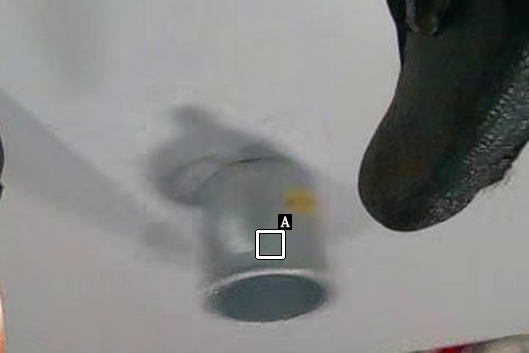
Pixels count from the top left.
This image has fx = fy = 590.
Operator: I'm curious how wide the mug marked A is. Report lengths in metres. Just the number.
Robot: 0.070
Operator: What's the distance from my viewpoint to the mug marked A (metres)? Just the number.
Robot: 0.320
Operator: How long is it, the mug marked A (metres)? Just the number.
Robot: 0.107
